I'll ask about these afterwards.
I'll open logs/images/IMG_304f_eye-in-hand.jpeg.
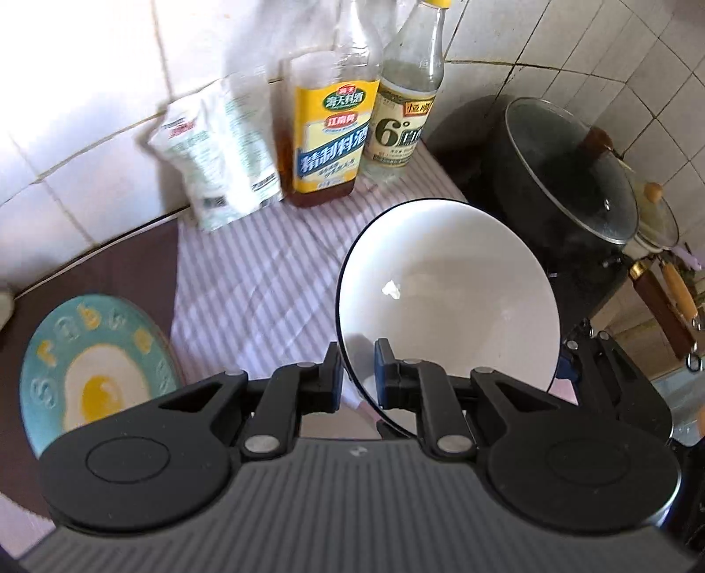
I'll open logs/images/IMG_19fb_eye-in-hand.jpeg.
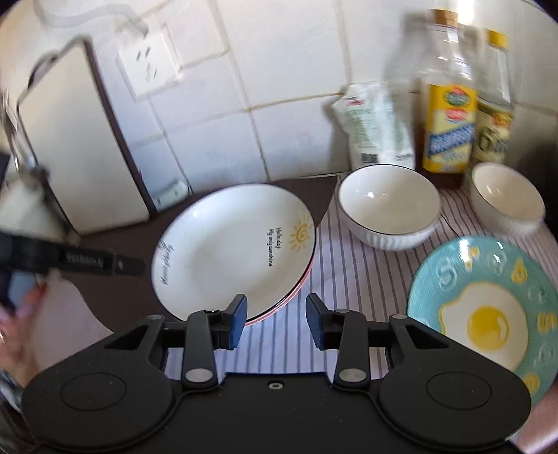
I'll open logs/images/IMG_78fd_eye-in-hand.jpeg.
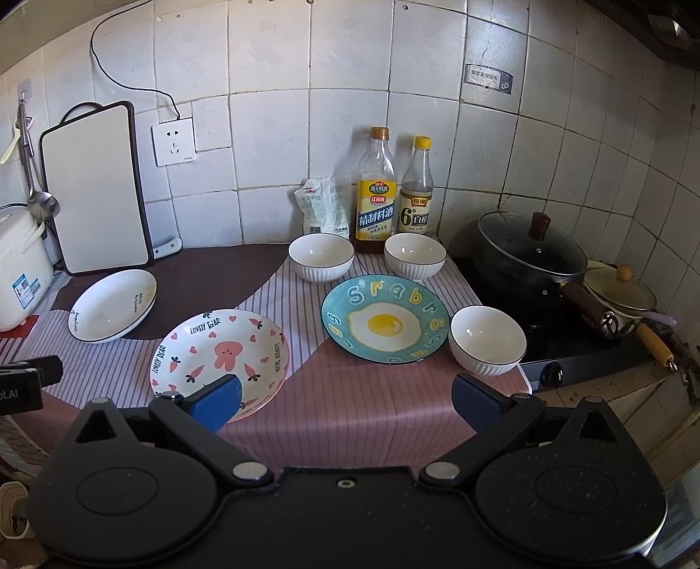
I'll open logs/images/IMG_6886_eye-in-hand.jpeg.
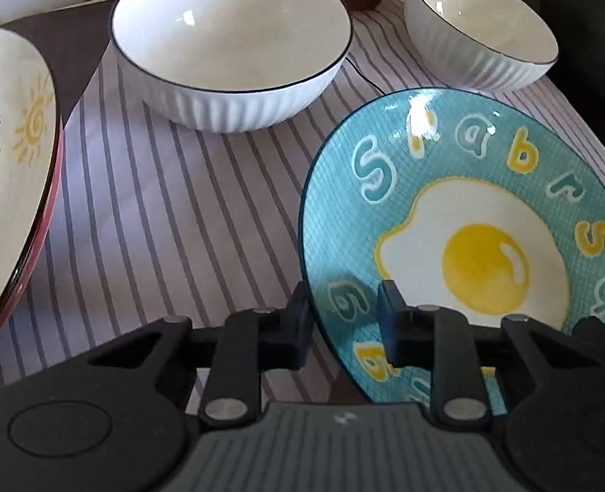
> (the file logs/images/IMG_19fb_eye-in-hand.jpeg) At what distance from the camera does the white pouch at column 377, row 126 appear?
0.309 m
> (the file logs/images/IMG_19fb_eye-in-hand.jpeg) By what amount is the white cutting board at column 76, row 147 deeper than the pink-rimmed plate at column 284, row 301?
0.117 m
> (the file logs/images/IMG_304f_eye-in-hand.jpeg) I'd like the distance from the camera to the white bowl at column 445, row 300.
0.185 m
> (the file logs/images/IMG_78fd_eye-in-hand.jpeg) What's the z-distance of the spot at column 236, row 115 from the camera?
0.502 m
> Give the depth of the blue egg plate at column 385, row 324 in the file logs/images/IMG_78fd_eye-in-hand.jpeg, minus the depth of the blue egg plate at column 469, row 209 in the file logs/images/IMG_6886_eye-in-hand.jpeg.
0.306 m
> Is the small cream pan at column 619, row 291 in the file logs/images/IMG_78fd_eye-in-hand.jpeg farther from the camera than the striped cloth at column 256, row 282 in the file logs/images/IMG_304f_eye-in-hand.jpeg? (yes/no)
yes
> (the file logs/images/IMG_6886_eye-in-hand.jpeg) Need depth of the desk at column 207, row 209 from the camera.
0.188 m
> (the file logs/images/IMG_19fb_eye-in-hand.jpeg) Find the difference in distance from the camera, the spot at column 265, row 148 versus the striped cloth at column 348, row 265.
0.111 m
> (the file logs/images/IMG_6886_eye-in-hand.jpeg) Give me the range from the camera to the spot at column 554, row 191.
0.214 m
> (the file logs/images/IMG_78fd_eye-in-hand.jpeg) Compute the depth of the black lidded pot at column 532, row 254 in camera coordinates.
0.512 m
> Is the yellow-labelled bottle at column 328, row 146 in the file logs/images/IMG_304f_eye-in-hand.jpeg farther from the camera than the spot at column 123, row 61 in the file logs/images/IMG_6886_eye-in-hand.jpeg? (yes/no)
yes
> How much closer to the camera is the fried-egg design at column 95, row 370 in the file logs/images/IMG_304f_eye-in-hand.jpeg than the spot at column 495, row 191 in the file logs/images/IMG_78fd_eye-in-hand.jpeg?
0.421 m
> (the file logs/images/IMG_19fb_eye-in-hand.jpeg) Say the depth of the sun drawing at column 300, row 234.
0.291 m
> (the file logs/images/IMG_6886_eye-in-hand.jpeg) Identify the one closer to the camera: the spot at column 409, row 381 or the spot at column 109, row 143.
the spot at column 409, row 381
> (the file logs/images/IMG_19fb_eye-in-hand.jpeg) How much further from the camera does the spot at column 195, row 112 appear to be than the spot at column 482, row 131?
0.098 m
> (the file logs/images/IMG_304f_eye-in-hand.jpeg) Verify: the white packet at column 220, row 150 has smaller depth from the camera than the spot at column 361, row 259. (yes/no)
no
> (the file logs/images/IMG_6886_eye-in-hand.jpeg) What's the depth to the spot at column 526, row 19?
0.244 m
